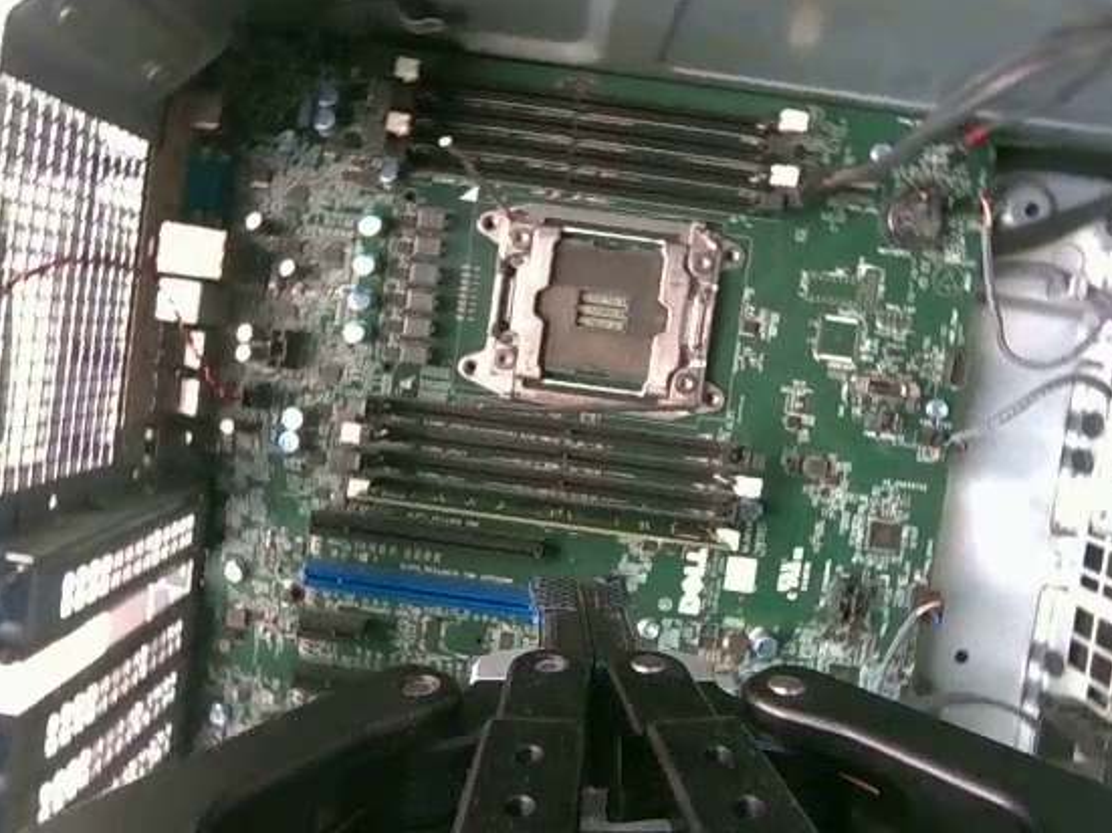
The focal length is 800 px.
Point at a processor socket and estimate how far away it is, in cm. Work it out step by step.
Position in the image: (600, 297)
Opposite edges: (492, 300), (711, 324)
Apparent size = √((711 - 492)² + (324 - 300)²) = 220 px
Physical size ≈ 8.5 cm
Depth = focal length · physical size / apparent size = 800 · 8.5 / 220 = 30.9 cm
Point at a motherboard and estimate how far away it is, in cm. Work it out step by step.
Position in the image: (551, 333)
Opposite edges: (227, 392), (964, 376)
Apparent size = √((964 - 227)² + (392 - 376)²) = 737 px
Physical size ≈ 28.6 cm
Depth = focal length · physical size / apparent size = 800 · 28.6 / 737 = 31.0 cm
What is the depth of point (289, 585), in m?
0.32
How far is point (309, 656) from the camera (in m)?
0.32
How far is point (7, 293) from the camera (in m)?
0.21
